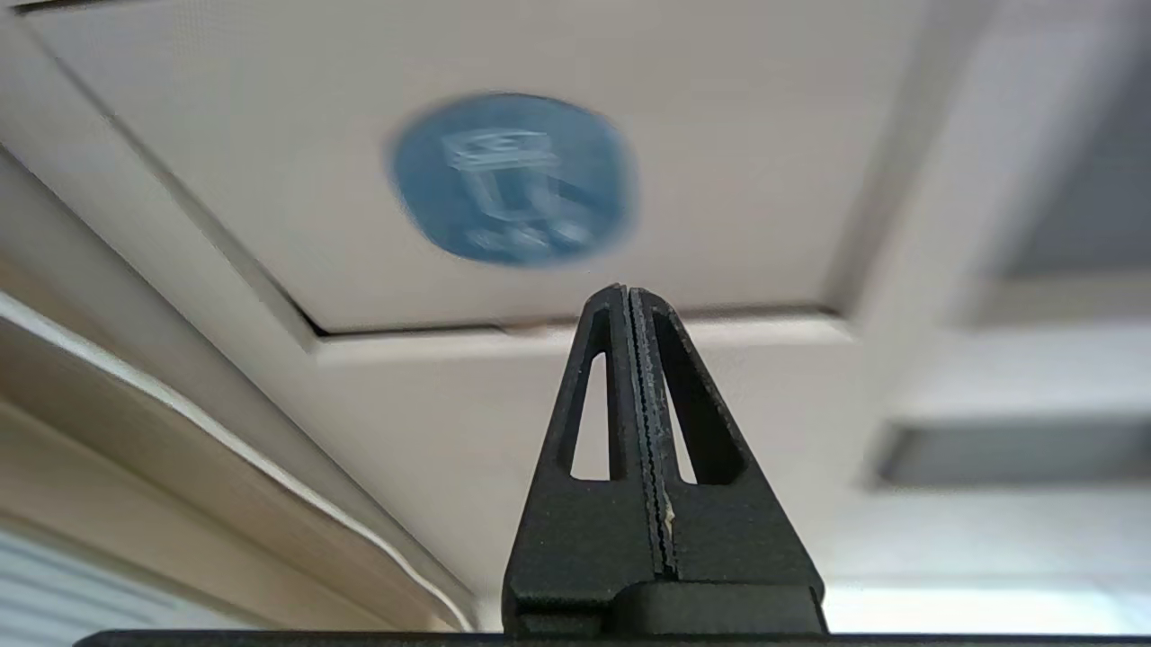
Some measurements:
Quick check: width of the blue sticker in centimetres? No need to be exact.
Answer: About 10 cm.
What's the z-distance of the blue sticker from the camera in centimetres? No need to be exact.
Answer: 25 cm or so.
